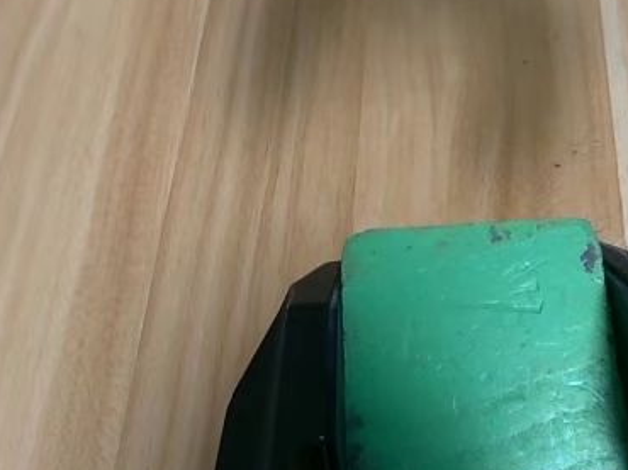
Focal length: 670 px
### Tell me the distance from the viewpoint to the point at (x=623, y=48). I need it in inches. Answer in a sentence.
The range from the camera to the point at (x=623, y=48) is 8.4 in.

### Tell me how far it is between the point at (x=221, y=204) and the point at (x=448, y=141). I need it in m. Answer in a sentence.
From the point at (x=221, y=204) to the point at (x=448, y=141) it is 0.073 m.

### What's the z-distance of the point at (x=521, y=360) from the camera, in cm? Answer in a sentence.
Relative to the camera, the point at (x=521, y=360) sits at a depth of 10.4 cm.

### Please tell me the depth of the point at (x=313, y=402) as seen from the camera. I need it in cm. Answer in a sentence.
From the lens, the point at (x=313, y=402) is about 9.0 cm away.

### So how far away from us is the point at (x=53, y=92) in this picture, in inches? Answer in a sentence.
Looking through the camera, the point at (x=53, y=92) is about 9.0 in away.

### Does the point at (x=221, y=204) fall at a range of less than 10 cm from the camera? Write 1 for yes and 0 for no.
0

